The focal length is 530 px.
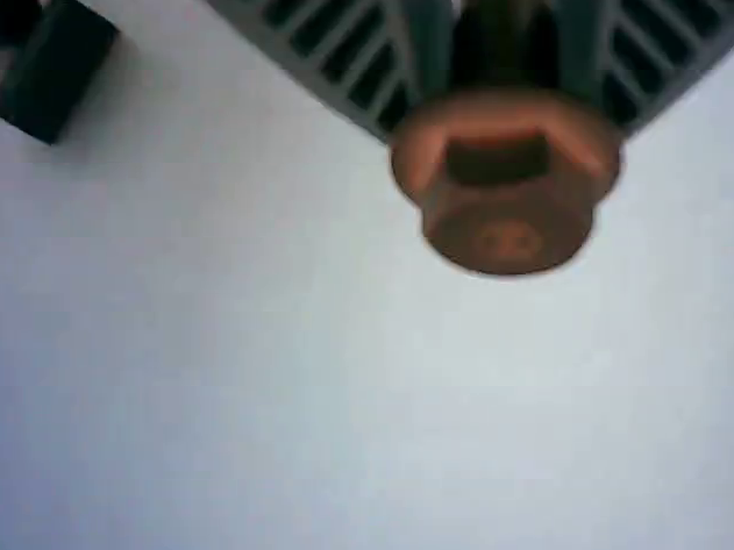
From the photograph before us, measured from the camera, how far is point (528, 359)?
29.2 cm

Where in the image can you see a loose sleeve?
(51, 66)

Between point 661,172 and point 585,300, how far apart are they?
0.08m

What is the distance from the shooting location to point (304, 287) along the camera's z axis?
0.26m

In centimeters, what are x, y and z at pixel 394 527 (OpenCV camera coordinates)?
(1.6, 14.1, 30.0)

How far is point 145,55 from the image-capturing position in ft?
0.74

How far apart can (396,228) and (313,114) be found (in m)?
0.07

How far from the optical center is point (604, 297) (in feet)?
0.95

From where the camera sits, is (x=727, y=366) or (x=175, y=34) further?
(x=727, y=366)

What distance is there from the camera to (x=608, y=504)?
32.2cm

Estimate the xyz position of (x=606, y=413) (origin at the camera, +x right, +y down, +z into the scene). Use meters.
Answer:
(0.137, 0.079, 0.308)

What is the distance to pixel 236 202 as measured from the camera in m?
0.25

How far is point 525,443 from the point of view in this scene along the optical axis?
30.3 cm

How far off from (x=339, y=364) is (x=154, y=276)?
0.330 feet

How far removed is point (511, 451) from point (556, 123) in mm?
272

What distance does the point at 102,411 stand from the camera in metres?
0.26

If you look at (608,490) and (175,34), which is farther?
(608,490)

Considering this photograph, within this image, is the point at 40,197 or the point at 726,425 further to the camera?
the point at 726,425
